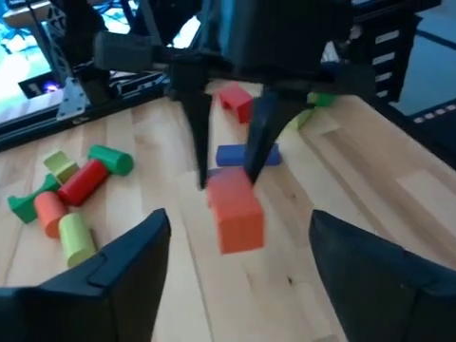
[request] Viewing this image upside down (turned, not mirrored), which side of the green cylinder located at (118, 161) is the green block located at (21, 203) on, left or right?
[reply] right
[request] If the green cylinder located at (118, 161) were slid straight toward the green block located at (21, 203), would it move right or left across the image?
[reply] left
